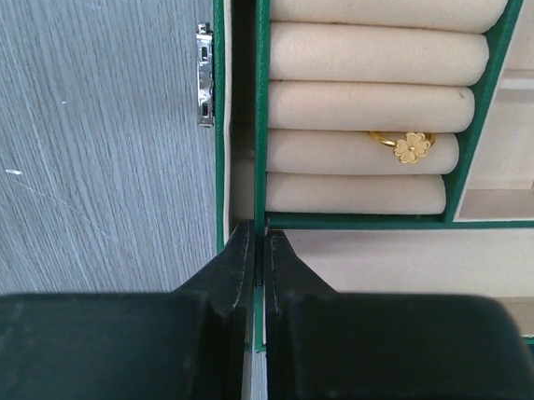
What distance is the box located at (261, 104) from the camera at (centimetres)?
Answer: 11.6 cm
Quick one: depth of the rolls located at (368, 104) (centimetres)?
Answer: 12.0 cm
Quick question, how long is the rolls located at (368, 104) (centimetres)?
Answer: 7.1 cm
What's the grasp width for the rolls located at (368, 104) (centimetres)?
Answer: 1.5 cm
